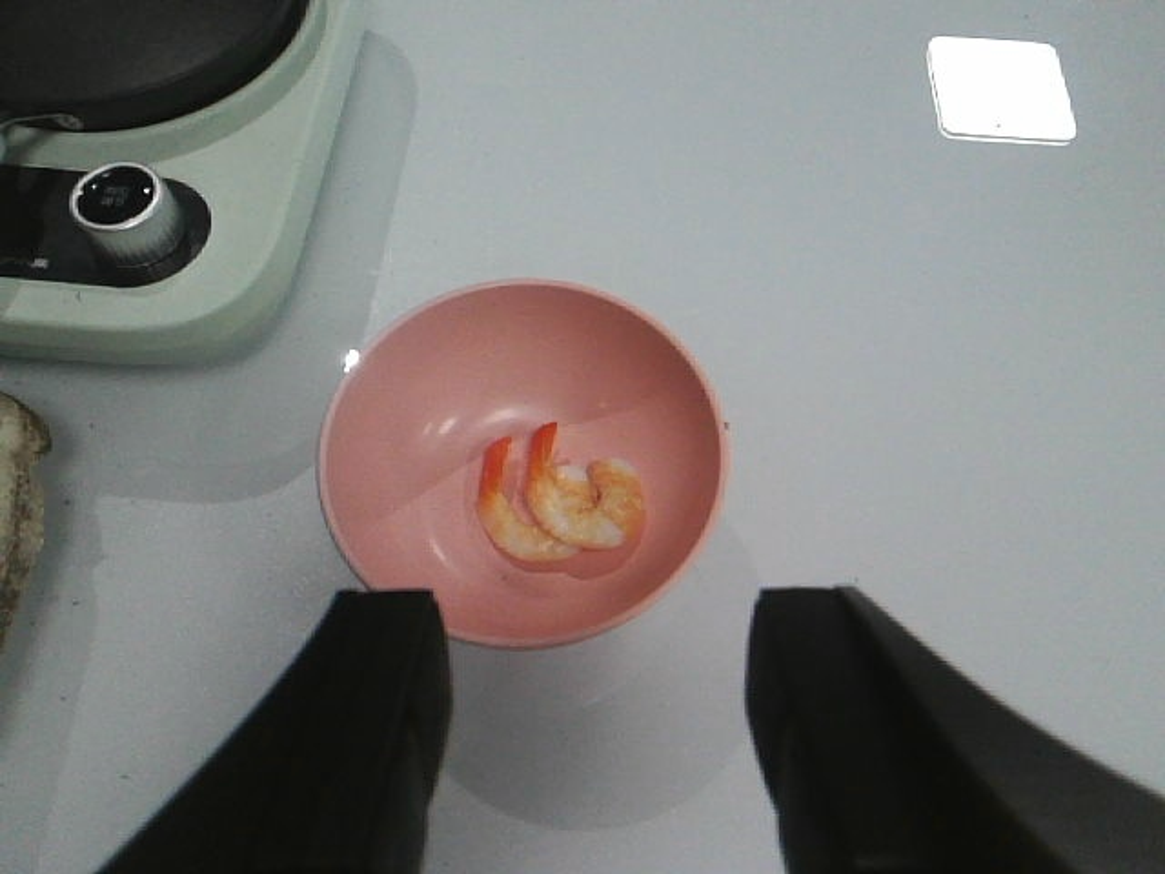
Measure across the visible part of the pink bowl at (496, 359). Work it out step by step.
True span ≈ 13.2 cm
Edge pixels: (357, 365), (690, 556)
Apparent span = √((690 − 357)² + (556 − 365)²) = 384 px
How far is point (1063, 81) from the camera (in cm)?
46.7
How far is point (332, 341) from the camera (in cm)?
38.6
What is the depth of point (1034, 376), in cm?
38.4
